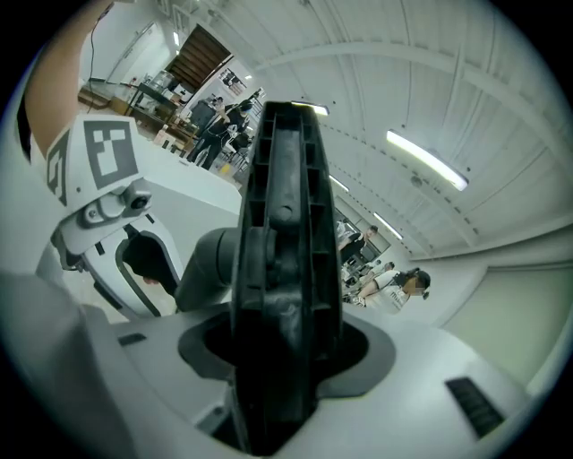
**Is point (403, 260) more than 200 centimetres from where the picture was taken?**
Yes.

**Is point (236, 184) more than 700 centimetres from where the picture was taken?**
No.

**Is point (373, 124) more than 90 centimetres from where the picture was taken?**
Yes.

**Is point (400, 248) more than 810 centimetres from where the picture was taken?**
No.

